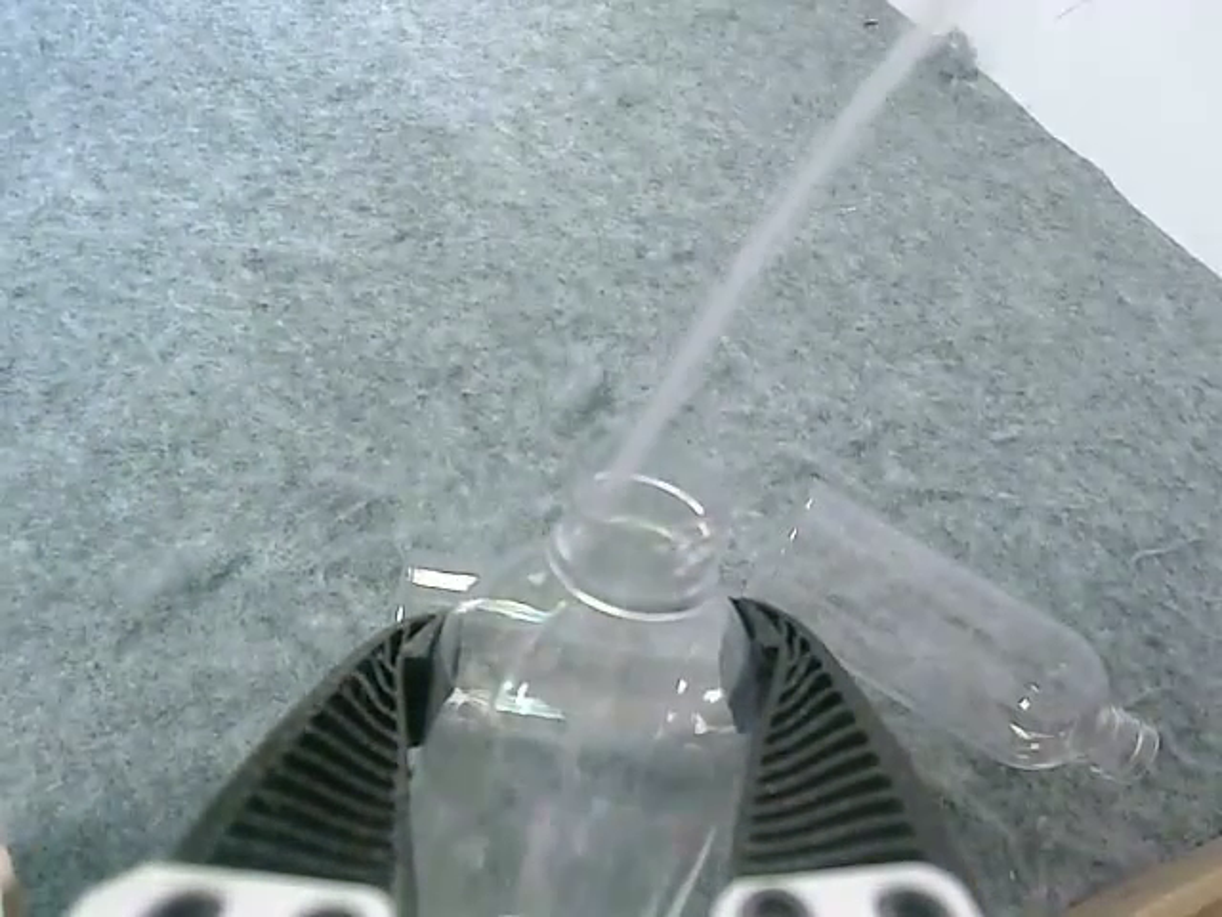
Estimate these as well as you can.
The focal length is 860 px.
**Question:** What's the range from the camera to the bottle at (990,669), in centimeters?
**Answer:** 24.7 cm

**Question:** What's the end-to-end length of the bottle at (990,669), in centimeters?
**Answer:** 11.5 cm

